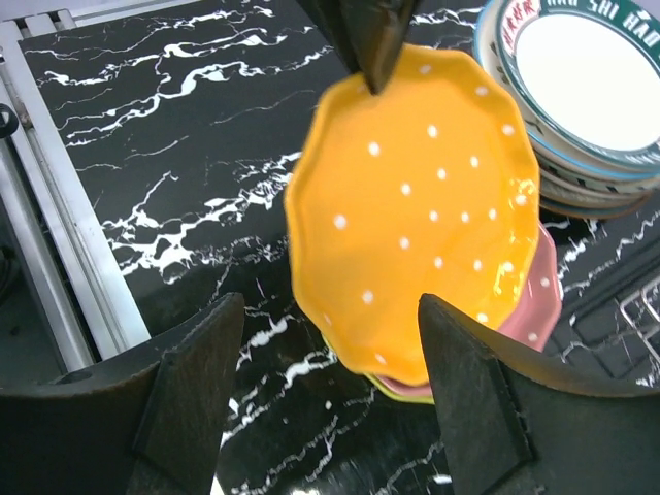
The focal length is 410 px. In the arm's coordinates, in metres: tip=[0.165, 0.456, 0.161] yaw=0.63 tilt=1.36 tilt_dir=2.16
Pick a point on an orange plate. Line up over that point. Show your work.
Orange plate: pixel (410, 200)
Where the gripper would land: (301, 378)
Error right in the image ≈ 0.054 m
Error up in the image ≈ 0.083 m
Image right, in the arm's axes = (cos(yaw), sin(yaw)) = (cos(0.63), sin(0.63)) = (0.808, 0.589)
Image up, in the arm's axes = (-sin(yaw), cos(yaw)) = (-0.589, 0.808)
Move = error right · image right + error up · image up = 0.054 · (0.808, 0.589) + 0.083 · (-0.589, 0.808) = (-0.005, 0.099) m
New position = tip + move = (0.165, 0.456) + (-0.005, 0.099) = (0.160, 0.555) m
Length of the move = √((-0.005)² + 0.099²) = 0.099 m
Already lined up (within 0.02 m)? 0.099 ≥ 0.02, so no
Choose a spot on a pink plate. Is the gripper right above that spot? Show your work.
Pink plate: pixel (530, 324)
Where the gripper would land: (301, 378)
Error right in the image ≈ 0.163 m
Error up in the image ≈ 0.036 m
Image right, in the arm's axes = (cos(yaw), sin(yaw)) = (cos(0.63), sin(0.63)) = (0.808, 0.589)
Image up, in the arm's axes = (-sin(yaw), cos(yaw)) = (-0.589, 0.808)
Move = error right · image right + error up · image up = 0.163 · (0.808, 0.589) + 0.036 · (-0.589, 0.808) = (0.111, 0.125) m
New position = tip + move = (0.165, 0.456) + (0.111, 0.125) = (0.276, 0.581) m
Length of the move = √(0.111² + 0.125²) = 0.167 m
Lined up (within 0.02 m)? 0.167 ≥ 0.02, so no
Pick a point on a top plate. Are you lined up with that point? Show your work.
Top plate: pixel (581, 59)
Where the gripper would land: (301, 378)
Error right in the image ≈ 0.235 m
Error up in the image ≈ 0.263 m
Image right, in the arm's axes = (cos(yaw), sin(yaw)) = (cos(0.63), sin(0.63)) = (0.808, 0.589)
Image up, in the arm's axes = (-sin(yaw), cos(yaw)) = (-0.589, 0.808)
Move = error right · image right + error up · image up = 0.235 · (0.808, 0.589) + 0.263 · (-0.589, 0.808) = (0.035, 0.351) m
New position = tip + move = (0.165, 0.456) + (0.035, 0.351) = (0.200, 0.807) m
Length of the move = √(0.035² + 0.351²) = 0.353 m
Lined up (within 0.02 m)? 0.353 ≥ 0.02, so no
